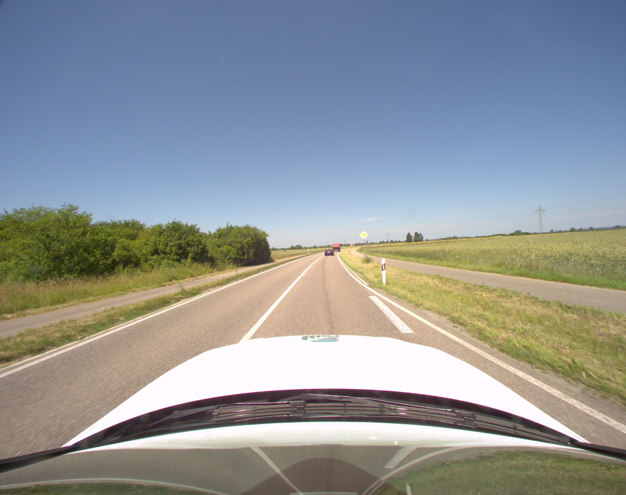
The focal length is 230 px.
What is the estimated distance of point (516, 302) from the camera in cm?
607

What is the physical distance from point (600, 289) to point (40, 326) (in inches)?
652

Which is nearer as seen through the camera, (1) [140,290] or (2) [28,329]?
(2) [28,329]

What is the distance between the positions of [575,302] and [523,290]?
1.32m

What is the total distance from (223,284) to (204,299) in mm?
3415

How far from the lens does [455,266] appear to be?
48.2 feet

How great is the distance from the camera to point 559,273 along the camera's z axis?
898 cm

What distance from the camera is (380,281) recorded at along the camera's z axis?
9735mm

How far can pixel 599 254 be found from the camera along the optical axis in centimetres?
1068

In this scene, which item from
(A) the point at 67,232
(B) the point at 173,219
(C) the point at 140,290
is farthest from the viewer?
(B) the point at 173,219

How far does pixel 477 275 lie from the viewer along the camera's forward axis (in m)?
10.9

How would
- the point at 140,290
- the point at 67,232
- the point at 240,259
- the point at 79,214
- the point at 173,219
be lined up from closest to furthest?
the point at 140,290, the point at 67,232, the point at 79,214, the point at 173,219, the point at 240,259

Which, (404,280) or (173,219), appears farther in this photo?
(173,219)

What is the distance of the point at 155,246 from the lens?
72.1 ft

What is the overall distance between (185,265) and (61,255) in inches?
315

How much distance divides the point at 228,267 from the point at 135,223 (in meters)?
23.2

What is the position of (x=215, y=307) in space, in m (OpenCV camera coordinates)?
(-2.75, 1.64, 6.32)

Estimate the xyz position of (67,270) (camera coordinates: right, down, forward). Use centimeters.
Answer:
(-1644, 160, 1539)

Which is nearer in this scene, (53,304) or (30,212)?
(53,304)

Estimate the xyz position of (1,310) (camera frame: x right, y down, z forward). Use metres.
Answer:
(-12.17, 2.45, 9.02)

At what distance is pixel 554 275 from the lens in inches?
349

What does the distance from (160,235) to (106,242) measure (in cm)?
431

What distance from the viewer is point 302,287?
9255 mm
